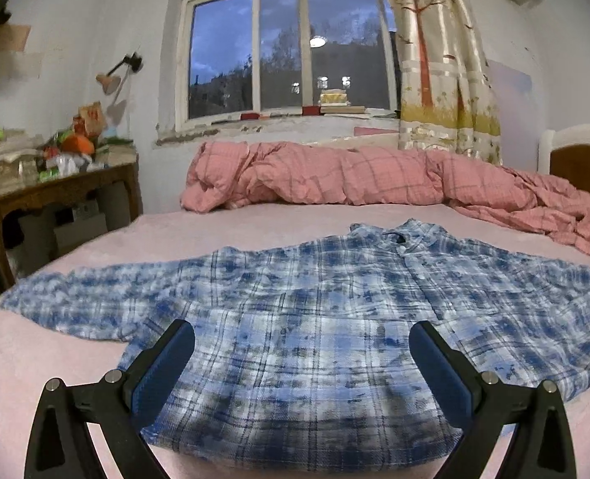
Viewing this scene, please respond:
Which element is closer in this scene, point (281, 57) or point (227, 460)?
point (227, 460)

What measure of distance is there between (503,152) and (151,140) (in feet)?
6.308

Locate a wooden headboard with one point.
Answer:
[588,165]

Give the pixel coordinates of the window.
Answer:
(285,49)

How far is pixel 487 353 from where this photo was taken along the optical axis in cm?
15.2

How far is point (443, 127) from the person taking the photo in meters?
0.885

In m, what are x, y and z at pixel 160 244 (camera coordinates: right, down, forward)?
(-0.299, 0.009, 0.512)

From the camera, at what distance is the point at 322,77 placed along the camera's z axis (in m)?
1.145

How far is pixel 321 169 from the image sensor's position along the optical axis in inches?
32.16

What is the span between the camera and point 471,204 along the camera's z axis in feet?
2.297

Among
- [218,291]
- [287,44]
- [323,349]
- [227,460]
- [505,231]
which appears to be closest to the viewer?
[227,460]

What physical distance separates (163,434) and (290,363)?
0.117m

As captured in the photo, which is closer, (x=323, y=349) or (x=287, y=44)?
(x=323, y=349)

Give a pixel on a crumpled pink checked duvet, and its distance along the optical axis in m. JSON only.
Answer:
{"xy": [363, 178], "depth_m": 0.800}

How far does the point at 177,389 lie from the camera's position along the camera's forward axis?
162mm

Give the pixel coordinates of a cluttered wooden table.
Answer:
(52, 194)

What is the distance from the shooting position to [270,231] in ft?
1.872

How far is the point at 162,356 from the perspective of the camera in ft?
0.240

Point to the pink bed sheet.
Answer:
[30, 365]

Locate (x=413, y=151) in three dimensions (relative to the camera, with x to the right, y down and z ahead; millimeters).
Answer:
(455, -344, 869)

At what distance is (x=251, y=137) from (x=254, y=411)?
115.3cm

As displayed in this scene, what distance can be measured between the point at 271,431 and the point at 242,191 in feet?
2.469
